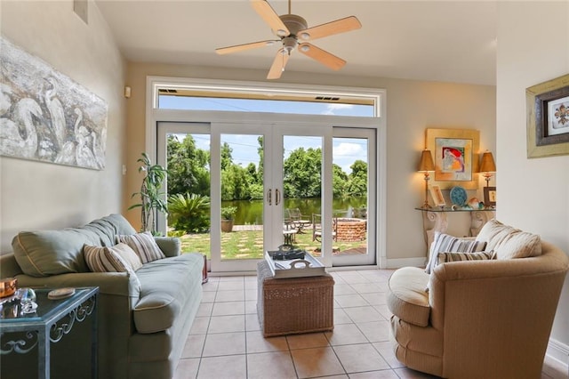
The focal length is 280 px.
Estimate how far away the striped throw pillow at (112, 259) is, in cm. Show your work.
Edge pixels: (84, 258), (139, 258)
Physical span ≈ 35.5 cm
Apparent span = 139 − 84 = 55 px
Depth = focal length × physical span ÷ apparent span = 280 × 35.5 ÷ 55 = 180.7 cm
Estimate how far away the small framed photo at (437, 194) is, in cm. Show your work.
Edge pixels: (433, 185), (441, 206)
Physical span ≈ 32.6 cm
Apparent span = √((441 − 433)² + (206 − 185)²) = 22 px
Depth = focal length × physical span ÷ apparent span = 280 × 32.6 ÷ 22 = 414.9 cm
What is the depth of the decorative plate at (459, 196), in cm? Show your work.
Edge pixels: (458, 185), (458, 206)
Physical span ≈ 30.3 cm
Apparent span = 206 − 185 = 21 px
Depth = focal length × physical span ÷ apparent span = 280 × 30.3 ÷ 21 = 404.0 cm
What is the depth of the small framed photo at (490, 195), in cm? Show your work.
Edge pixels: (489, 186), (489, 207)
Physical span ≈ 31.4 cm
Apparent span = 207 − 186 = 21 px
Depth = focal length × physical span ÷ apparent span = 280 × 31.4 ÷ 21 = 418.7 cm
